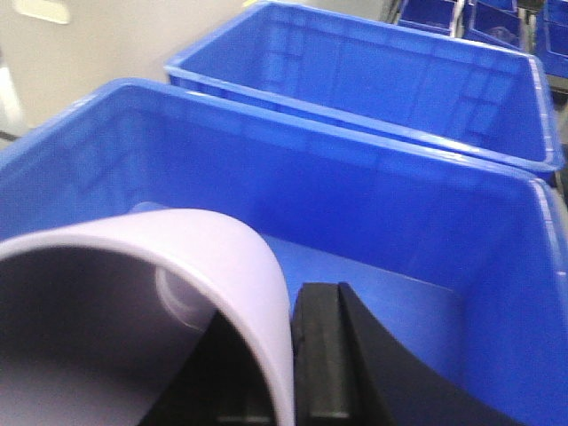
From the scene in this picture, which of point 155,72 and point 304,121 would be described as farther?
point 155,72

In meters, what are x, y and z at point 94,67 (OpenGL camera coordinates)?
(-0.232, 0.161, -0.540)

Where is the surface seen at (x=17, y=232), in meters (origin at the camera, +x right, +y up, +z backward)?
(-0.219, -0.028, -0.362)

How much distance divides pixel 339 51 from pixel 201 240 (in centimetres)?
67.6

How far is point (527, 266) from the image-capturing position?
345 mm

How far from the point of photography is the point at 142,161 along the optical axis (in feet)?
1.647

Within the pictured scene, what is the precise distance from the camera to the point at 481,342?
0.390m

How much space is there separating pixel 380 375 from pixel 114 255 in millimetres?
94

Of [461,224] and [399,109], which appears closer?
[461,224]

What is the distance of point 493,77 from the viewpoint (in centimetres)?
66.2

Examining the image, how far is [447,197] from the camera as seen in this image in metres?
0.417

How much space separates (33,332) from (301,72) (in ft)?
2.323

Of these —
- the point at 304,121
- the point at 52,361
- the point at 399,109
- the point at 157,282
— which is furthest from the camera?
the point at 399,109

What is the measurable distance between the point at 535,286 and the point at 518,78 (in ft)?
1.395

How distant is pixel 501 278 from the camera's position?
387 mm

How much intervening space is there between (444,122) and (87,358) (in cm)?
70.6

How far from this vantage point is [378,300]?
1.525 ft

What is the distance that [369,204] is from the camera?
0.449 meters

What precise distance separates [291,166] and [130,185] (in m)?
0.197

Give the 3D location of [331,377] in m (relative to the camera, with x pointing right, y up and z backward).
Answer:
(0.009, -0.035, -0.085)

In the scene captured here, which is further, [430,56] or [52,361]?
[430,56]

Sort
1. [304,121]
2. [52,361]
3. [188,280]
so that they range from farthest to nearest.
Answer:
[304,121] → [52,361] → [188,280]

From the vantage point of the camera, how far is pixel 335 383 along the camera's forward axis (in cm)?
8.4
